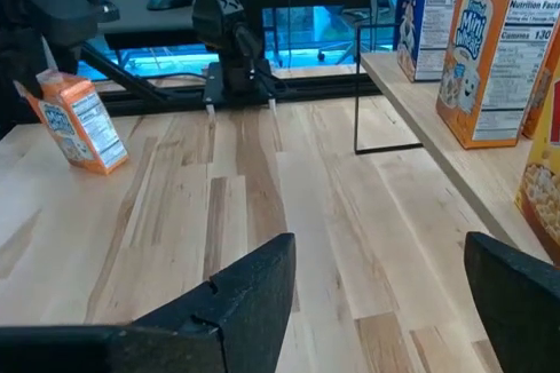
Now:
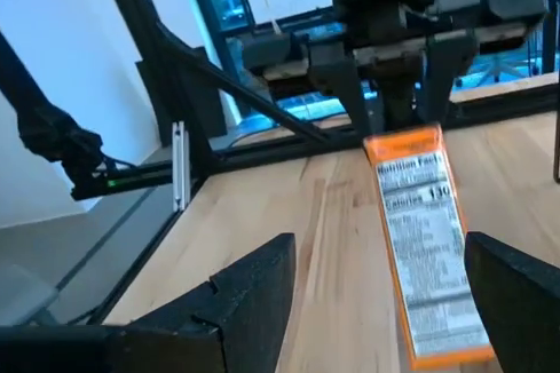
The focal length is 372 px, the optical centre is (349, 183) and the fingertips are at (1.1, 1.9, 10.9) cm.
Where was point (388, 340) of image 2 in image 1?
[196, 275]
